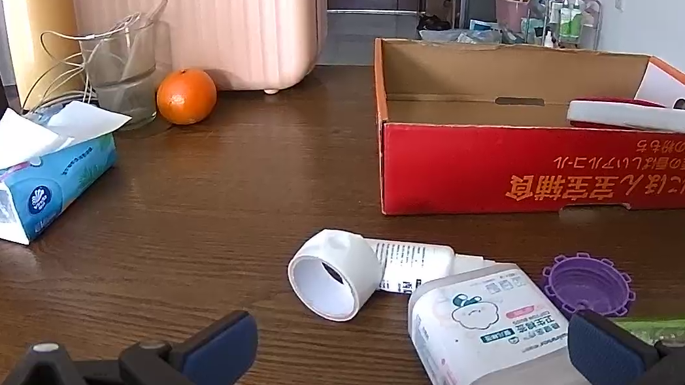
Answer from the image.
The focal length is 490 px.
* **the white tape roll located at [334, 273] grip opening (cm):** 4.3
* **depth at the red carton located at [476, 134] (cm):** 31.1
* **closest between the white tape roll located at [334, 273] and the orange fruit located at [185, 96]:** white tape roll
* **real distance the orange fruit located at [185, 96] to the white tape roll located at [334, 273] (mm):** 299
